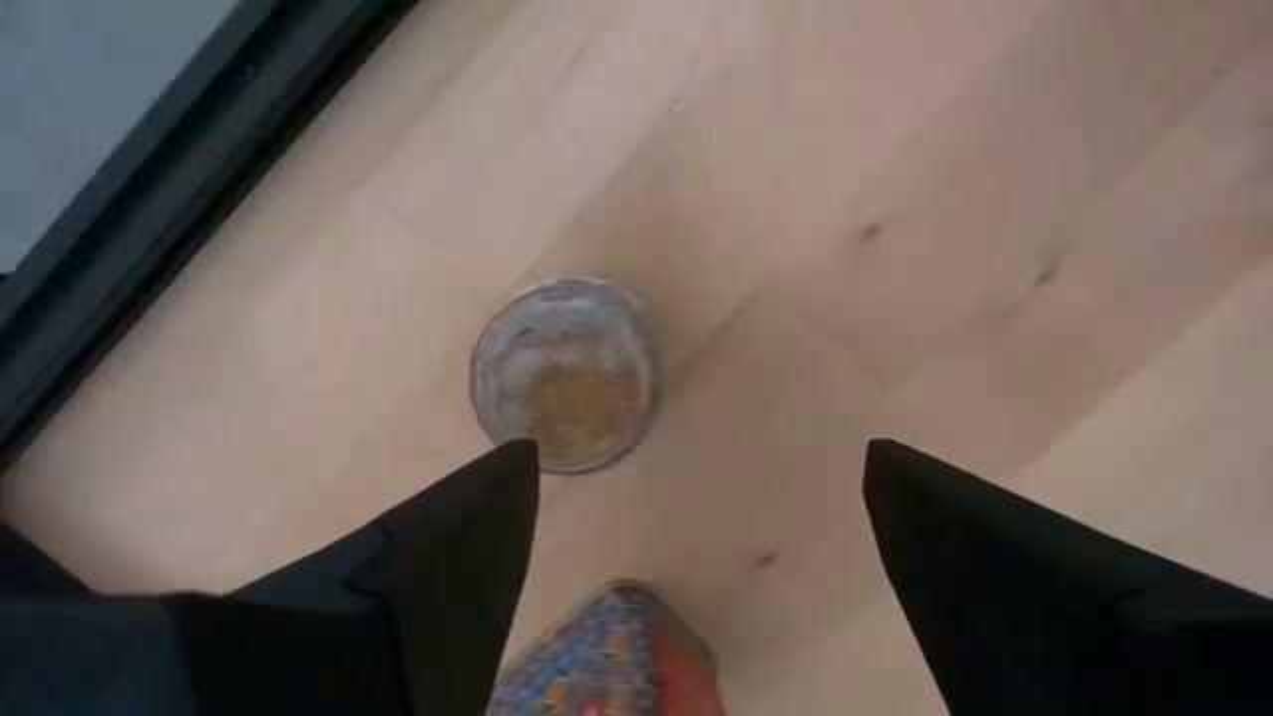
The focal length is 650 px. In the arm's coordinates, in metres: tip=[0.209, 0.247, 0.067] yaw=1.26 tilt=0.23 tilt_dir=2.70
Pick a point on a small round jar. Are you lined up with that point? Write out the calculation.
Small round jar: at (563, 372)
Spot straight below the gripper: (671, 403)
Error right in the picture ≈ -0.024 m
Error up in the picture ≈ 0.016 m
Picture right, in the arm's axes = (cos(yaw), sin(yaw)) = (cos(1.26), sin(1.26)) = (0.306, 0.952)
Picture up, in the arm's axes = (-sin(yaw), cos(yaw)) = (-0.952, 0.306)
Move = error right * picture right + error up * picture up = -0.024 * (0.306, 0.952) + 0.016 * (-0.952, 0.306) = (-0.023, -0.018) m
New position = tip + move = (0.209, 0.247) + (-0.023, -0.018) = (0.186, 0.229) m
Distance to move = sqrt((-0.023)^2 + (-0.018)^2) = 0.029 m
Lined up (within 0.02 m)? 0.029 >= 0.02, so no
